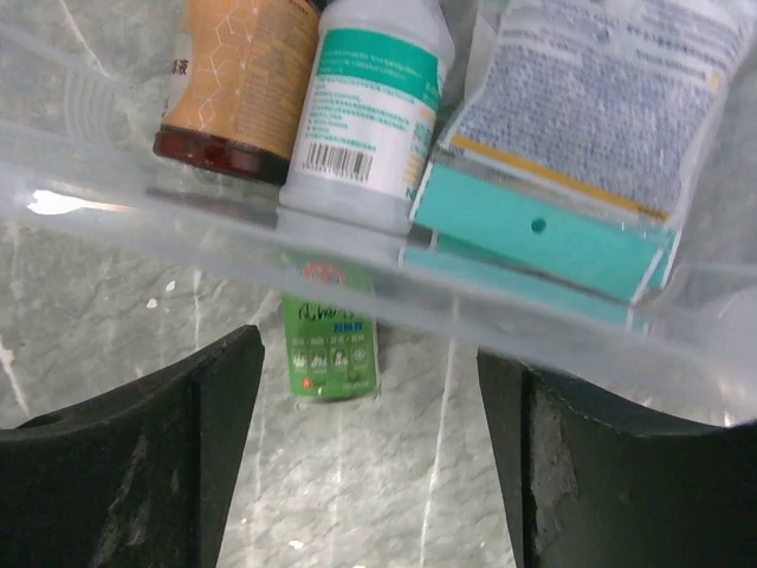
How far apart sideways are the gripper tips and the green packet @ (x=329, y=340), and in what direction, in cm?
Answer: 2 centimetres left
